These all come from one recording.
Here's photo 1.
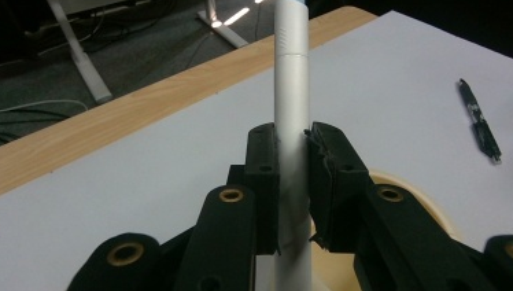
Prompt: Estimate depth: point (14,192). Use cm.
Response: The depth is 28.6 centimetres.

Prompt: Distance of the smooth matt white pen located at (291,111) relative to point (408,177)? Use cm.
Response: Around 25.6 centimetres, point to point.

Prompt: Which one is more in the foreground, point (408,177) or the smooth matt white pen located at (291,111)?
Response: the smooth matt white pen located at (291,111)

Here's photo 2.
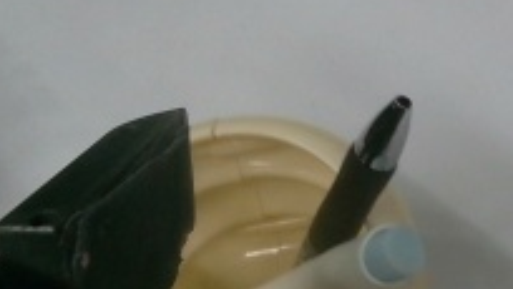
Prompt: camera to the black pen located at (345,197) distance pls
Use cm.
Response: Roughly 12.2 centimetres from the viewpoint.

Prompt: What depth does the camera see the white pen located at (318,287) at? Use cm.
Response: About 13.1 centimetres.

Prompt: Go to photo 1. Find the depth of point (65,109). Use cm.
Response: I'd estimate 130.8 centimetres.

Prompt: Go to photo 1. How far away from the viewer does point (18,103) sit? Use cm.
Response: Around 132.7 centimetres.

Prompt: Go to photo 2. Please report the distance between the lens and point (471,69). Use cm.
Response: It's roughly 26.5 centimetres from the lens.

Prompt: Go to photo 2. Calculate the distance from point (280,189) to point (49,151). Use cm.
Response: I'd say 15.9 centimetres.

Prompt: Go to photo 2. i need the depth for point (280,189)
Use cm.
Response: Point (280,189) sits about 19.4 centimetres away.

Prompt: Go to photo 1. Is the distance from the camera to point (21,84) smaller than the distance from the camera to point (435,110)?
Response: no

